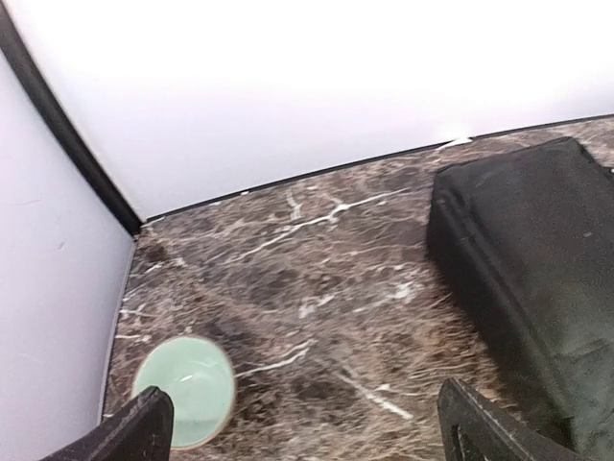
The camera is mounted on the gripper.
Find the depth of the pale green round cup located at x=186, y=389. 11.8 inches
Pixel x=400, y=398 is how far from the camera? 11.1 inches
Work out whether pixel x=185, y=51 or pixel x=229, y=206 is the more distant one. pixel x=229, y=206
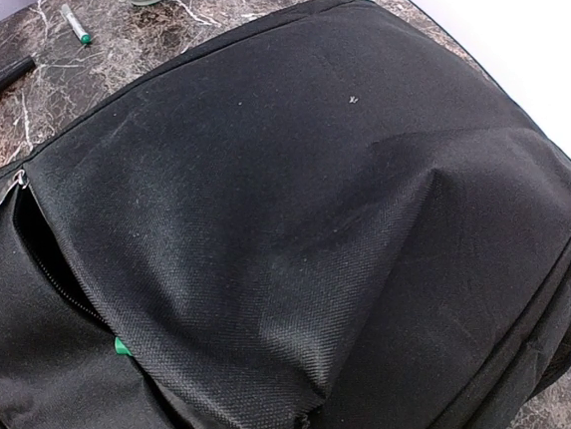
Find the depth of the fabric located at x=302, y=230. 5.3 inches
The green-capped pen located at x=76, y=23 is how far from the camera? 13.6 inches
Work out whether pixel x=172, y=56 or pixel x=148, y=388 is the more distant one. pixel x=172, y=56
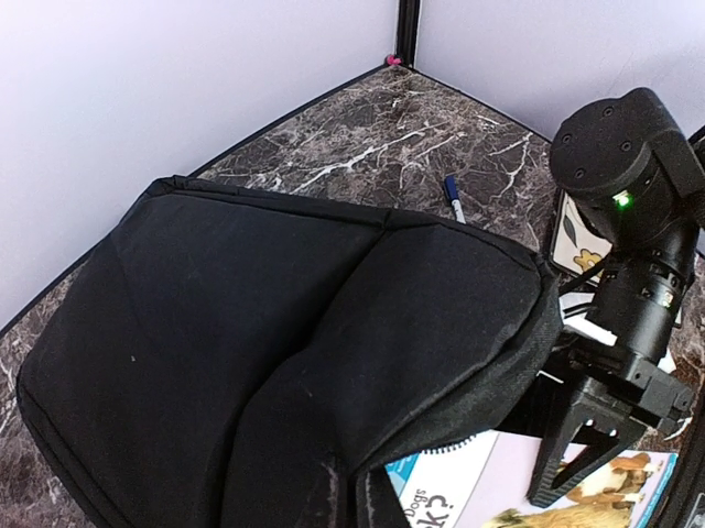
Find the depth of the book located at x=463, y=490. 7.2 inches
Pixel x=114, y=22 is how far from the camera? 12.0 inches
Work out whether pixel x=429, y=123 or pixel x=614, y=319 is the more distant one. pixel x=429, y=123
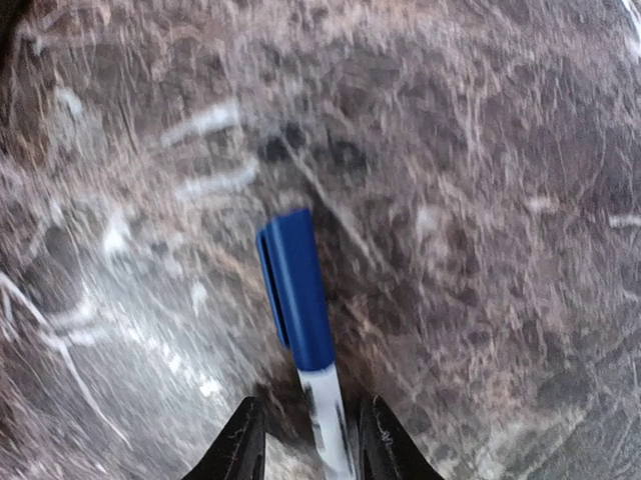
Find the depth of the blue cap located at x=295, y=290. 3.1 inches
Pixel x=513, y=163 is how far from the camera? 3.3 inches
